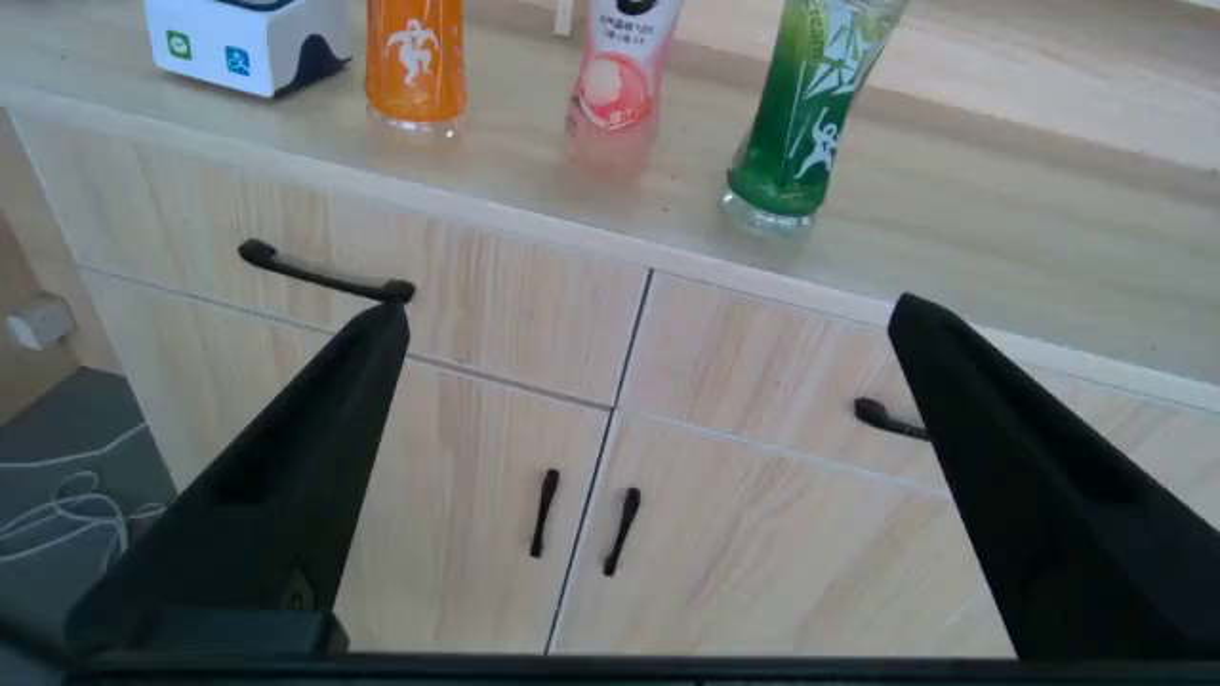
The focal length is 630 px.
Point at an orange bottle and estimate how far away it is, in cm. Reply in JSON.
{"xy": [414, 56], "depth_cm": 39.5}
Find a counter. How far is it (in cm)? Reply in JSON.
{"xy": [1068, 181], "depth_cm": 62.3}
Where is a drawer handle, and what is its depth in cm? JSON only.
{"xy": [326, 277], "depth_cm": 46.1}
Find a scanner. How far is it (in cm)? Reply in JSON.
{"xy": [241, 44], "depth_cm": 42.4}
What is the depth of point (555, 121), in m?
0.512
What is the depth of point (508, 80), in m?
0.560
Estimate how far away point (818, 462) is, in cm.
52.3
